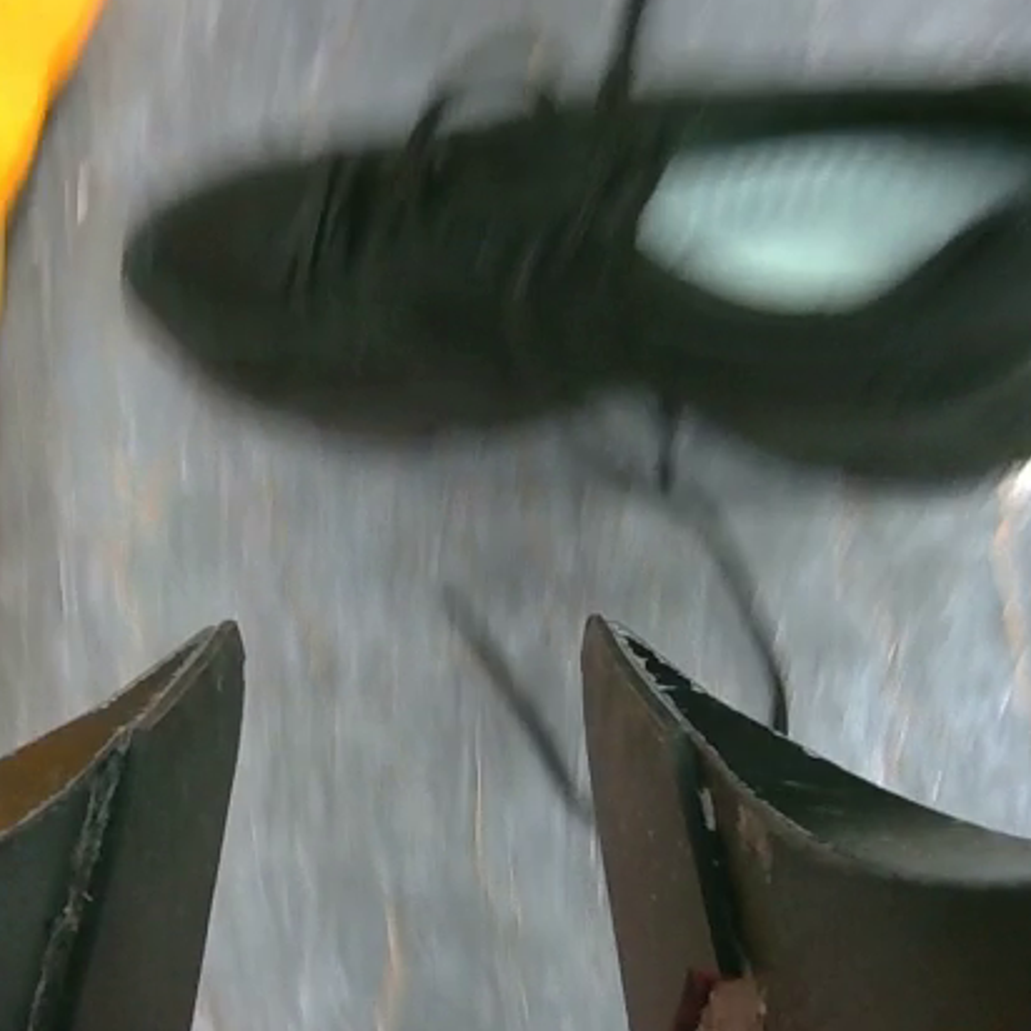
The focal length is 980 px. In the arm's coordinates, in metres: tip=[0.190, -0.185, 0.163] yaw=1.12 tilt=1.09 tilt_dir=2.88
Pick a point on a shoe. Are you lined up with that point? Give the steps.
Shoe: at (471, 259)
Spot straight below the gripper: (601, 670)
Error right in the image ≈ -0.008 m
Error up in the image ≈ 0.093 m
Image right, in the arm's axes = (cos(yaw), sin(yaw)) = (cos(1.12), sin(1.12)) = (0.436, 0.900)
Image up, in the arm's axes = (-sin(yaw), cos(yaw)) = (-0.900, 0.436)
Move = error right × image right + error up × image up = -0.008 × (0.436, 0.900) + 0.093 × (-0.900, 0.436) = (-0.087, 0.033) m
New position = tip + move = (0.190, -0.185) + (-0.087, 0.033) = (0.103, -0.152) m
Length of the move = √((-0.087)² + 0.033²) = 0.093 m
Lined up (within 0.02 m)? 0.093 ≥ 0.02, so no
